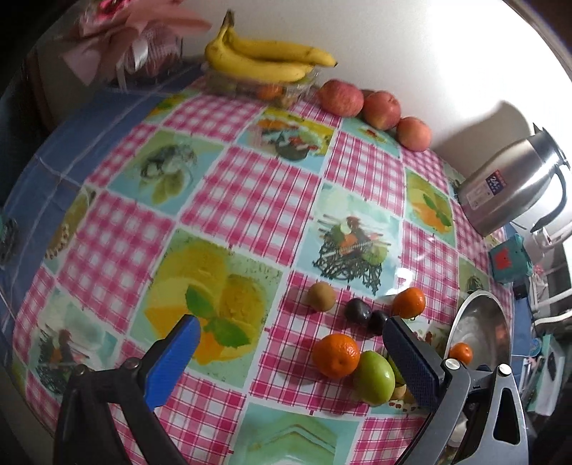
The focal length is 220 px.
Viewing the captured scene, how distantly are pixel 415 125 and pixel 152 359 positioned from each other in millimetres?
467

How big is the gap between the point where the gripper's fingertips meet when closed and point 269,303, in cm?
6.8

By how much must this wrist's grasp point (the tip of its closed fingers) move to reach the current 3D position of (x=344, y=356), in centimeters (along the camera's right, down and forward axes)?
(4.4, 4.9, 2.8)

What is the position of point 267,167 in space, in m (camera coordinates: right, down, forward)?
(-0.027, -0.102, 0.250)

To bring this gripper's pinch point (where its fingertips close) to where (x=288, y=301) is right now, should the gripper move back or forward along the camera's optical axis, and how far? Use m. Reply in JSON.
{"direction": "forward", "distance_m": 0.069}

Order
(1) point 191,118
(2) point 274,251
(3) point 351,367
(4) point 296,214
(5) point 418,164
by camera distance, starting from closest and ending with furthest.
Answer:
1. (3) point 351,367
2. (2) point 274,251
3. (4) point 296,214
4. (1) point 191,118
5. (5) point 418,164

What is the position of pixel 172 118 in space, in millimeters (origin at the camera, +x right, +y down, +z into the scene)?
(-177, -201, 249)

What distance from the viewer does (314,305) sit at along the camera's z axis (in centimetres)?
19.0

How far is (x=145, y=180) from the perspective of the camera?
208mm

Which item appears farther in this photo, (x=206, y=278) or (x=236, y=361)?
(x=206, y=278)

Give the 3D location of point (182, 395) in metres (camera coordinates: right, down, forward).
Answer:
(-0.093, 0.124, 0.143)

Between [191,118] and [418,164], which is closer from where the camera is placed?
[191,118]

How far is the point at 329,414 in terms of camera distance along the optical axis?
16.5 centimetres

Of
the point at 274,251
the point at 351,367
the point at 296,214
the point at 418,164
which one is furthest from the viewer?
the point at 418,164

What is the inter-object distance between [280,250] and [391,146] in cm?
30.0

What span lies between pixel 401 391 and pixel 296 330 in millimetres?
128

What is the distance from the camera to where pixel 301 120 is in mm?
303

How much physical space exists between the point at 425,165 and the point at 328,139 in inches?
8.53

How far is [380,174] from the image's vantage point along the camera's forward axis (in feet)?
0.955

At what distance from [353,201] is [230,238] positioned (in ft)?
0.510

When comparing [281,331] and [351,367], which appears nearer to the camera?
[351,367]

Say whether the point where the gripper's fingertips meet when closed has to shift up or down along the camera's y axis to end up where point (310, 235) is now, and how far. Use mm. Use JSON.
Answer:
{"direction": "up", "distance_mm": 52}

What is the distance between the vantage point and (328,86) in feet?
0.947

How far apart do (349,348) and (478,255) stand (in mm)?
344

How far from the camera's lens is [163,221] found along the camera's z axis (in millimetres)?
197

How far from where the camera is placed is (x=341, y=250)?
0.232 m

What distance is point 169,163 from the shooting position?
0.732 feet
